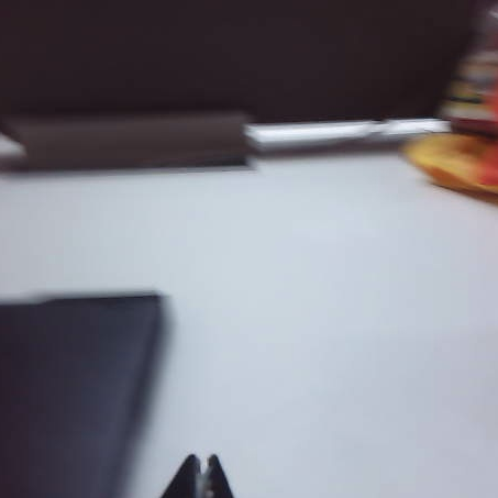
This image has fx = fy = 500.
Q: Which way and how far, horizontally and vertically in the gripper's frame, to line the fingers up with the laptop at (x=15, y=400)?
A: Left by 0.131 m, then down by 0.145 m
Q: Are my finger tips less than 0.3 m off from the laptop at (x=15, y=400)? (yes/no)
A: Yes
